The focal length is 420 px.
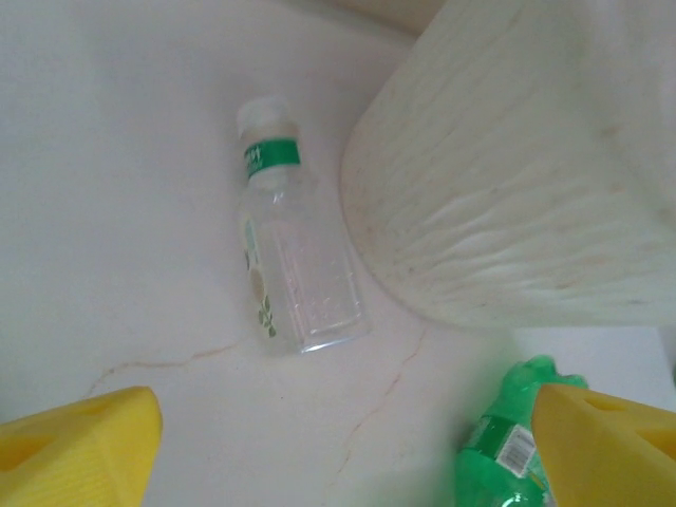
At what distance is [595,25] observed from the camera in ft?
0.437

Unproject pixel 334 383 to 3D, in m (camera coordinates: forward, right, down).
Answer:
(0.284, -0.003, 0.089)

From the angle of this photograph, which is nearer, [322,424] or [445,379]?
[322,424]

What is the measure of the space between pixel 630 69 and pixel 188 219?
0.237 metres

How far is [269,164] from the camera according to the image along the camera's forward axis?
0.832 feet

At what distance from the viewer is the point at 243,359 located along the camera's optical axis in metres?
0.262

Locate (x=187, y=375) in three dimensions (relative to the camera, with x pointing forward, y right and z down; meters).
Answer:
(0.246, -0.090, 0.073)

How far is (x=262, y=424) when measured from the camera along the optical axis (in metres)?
0.257

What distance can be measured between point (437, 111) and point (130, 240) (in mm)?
192

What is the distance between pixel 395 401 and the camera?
30.0 cm

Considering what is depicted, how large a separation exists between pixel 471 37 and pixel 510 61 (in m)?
0.028

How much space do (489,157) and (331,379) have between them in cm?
17.8

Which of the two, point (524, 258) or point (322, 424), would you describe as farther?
point (322, 424)

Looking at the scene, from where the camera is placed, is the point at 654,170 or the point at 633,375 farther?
the point at 633,375

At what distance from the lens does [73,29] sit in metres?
0.268

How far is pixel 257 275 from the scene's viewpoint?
26.3cm

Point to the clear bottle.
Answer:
[301, 286]

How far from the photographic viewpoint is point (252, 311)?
0.272 metres

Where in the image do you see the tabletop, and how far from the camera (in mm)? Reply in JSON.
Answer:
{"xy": [128, 211], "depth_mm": 254}
